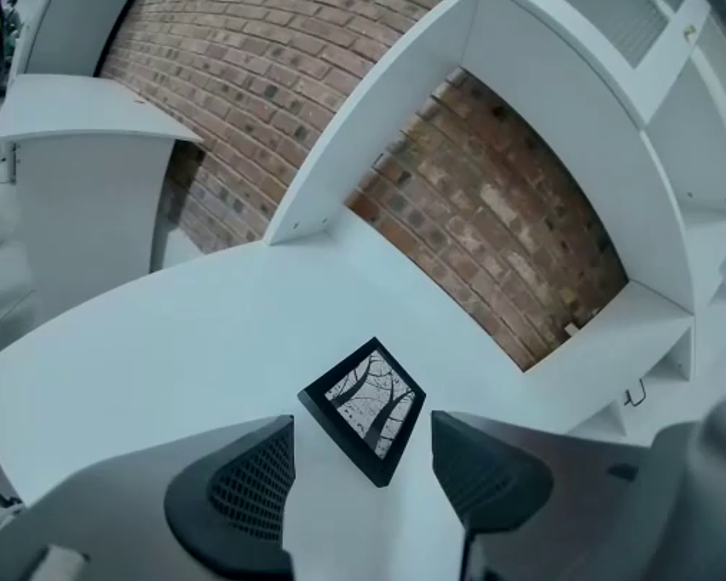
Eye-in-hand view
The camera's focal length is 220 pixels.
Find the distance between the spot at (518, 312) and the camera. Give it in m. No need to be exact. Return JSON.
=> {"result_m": 0.57}
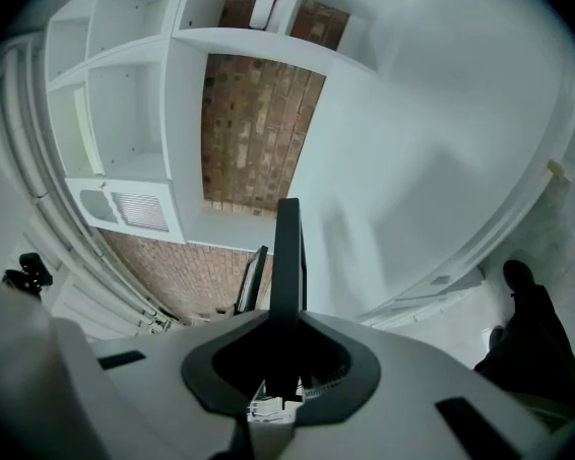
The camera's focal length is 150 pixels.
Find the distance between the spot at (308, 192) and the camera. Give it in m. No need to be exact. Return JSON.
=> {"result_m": 0.68}
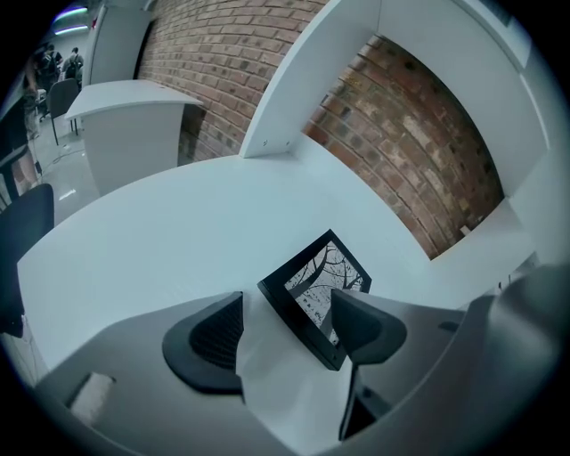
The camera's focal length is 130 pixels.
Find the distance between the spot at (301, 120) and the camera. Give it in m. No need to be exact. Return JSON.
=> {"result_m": 0.32}
